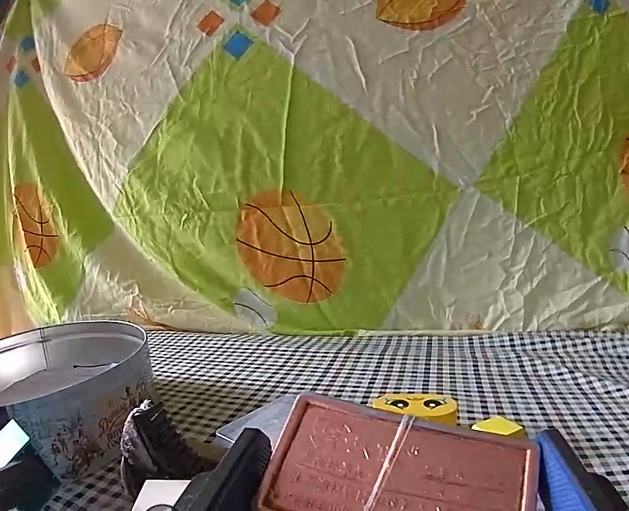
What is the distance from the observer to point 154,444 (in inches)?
7.67

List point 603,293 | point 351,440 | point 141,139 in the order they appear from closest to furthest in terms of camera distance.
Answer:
point 351,440 → point 603,293 → point 141,139

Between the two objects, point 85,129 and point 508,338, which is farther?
point 85,129

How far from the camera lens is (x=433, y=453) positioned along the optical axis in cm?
9.2

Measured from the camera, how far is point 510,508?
7.5 cm

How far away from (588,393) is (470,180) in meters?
0.310

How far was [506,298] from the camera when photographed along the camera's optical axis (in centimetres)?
50.7

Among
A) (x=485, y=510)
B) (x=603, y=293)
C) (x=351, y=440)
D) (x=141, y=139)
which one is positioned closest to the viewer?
(x=485, y=510)

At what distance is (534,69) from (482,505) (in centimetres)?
57.9

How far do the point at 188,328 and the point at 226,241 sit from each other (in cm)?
16.4

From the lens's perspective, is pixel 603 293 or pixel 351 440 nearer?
pixel 351 440

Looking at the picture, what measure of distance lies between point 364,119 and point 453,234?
197 millimetres

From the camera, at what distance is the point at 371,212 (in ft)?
1.738

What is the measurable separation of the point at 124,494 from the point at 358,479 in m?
0.209

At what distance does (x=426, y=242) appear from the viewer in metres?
0.523

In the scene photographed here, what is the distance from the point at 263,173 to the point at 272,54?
180 mm

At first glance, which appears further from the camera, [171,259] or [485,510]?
[171,259]

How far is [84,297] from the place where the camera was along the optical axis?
2.085ft

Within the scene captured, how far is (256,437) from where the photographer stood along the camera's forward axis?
10.2 cm

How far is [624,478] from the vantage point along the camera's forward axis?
17.3 cm

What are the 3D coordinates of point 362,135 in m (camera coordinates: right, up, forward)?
(0.059, 0.163, 0.521)

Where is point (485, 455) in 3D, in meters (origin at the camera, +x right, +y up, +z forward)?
(0.044, -0.052, 0.088)

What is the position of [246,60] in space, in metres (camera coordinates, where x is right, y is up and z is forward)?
(-0.111, 0.289, 0.541)
